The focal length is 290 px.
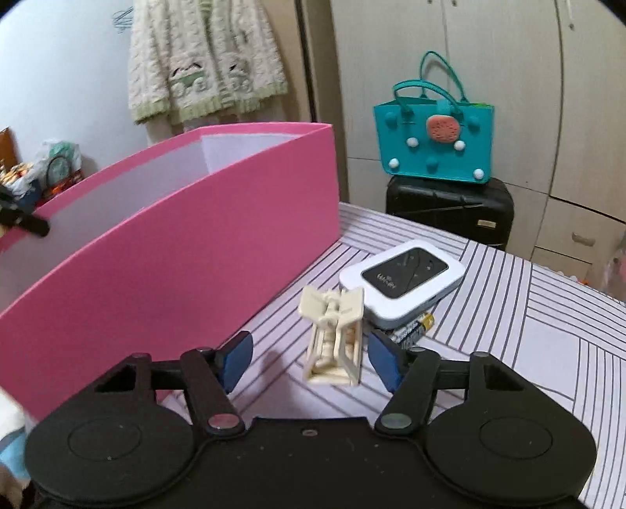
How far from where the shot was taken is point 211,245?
0.545 feet

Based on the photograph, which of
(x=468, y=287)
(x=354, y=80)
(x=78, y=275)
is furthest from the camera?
(x=354, y=80)

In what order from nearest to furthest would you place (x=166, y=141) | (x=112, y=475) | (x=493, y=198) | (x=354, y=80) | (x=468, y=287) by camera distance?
(x=112, y=475)
(x=468, y=287)
(x=166, y=141)
(x=493, y=198)
(x=354, y=80)

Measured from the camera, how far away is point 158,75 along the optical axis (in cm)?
66.6

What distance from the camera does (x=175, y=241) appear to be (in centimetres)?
14.5

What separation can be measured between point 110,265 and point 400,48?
934 mm

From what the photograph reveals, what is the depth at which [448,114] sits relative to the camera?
57.7 centimetres

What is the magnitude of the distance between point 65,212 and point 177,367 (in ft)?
0.90

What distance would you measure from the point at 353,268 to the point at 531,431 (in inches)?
7.17

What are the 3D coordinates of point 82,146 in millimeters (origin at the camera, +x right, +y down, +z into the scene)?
(-1091, -609, 994)

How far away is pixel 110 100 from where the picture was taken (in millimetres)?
997

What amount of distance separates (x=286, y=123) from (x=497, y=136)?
2.511 ft

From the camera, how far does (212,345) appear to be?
19.2 cm

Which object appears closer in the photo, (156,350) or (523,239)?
(156,350)

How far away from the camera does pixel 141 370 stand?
7.5 centimetres

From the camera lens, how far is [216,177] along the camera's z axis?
0.502 feet

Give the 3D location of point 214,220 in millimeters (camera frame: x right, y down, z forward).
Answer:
(-55, -30, 162)

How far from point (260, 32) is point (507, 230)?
3.432ft

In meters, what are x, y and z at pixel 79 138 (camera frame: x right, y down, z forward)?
(-1.099, -0.643, 0.960)

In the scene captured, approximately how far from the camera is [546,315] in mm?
178

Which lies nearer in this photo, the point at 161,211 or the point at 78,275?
the point at 78,275

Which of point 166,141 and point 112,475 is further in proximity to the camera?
point 166,141

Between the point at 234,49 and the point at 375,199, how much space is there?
78.0 cm
